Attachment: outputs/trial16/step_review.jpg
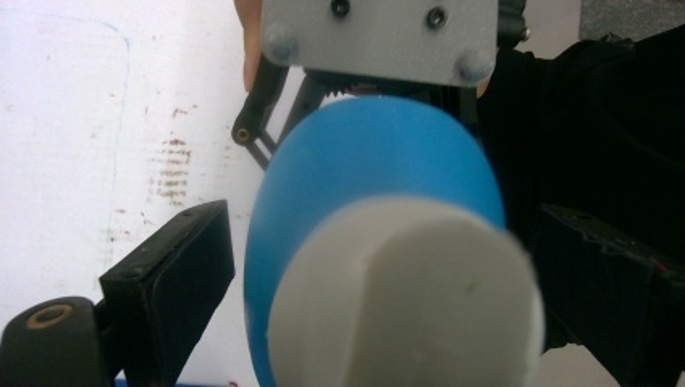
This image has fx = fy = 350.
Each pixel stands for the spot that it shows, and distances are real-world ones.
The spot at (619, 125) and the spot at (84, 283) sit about 24.0 in from each other.
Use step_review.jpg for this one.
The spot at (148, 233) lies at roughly 14.9 in from the camera.
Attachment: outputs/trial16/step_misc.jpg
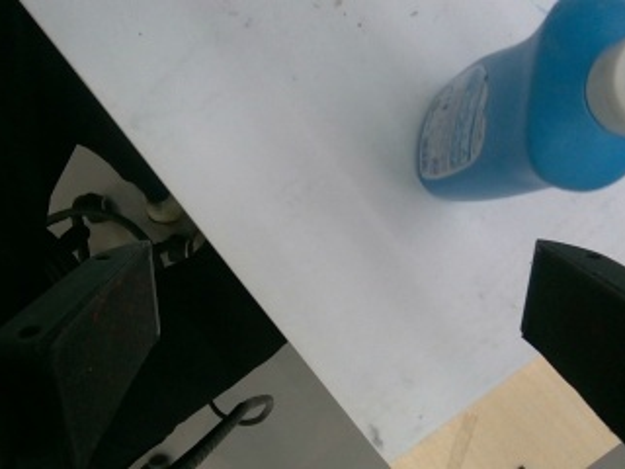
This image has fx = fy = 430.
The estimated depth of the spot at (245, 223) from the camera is 12.7 in.
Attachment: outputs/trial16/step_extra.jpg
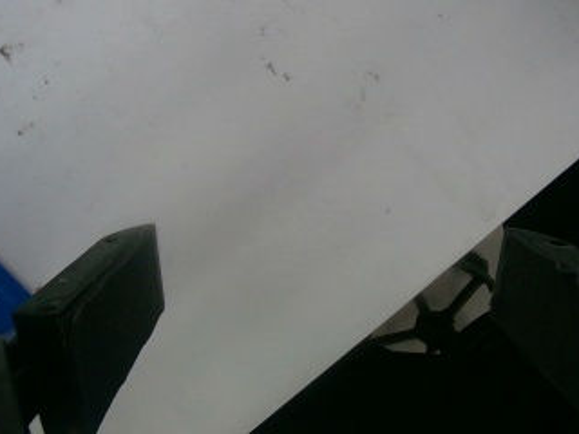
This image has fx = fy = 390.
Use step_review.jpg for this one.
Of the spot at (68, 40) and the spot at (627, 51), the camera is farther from the spot at (627, 51).
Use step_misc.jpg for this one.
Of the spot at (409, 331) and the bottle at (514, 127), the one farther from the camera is the spot at (409, 331).
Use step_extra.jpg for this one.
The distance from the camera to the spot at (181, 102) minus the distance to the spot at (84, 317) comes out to 6.1 in.
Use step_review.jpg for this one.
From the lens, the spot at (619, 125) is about 15.2 in away.
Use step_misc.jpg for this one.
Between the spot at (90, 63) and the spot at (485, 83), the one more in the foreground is the spot at (485, 83).
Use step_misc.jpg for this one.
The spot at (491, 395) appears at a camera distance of 13.8 in.
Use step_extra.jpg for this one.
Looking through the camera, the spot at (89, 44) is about 8.4 in away.
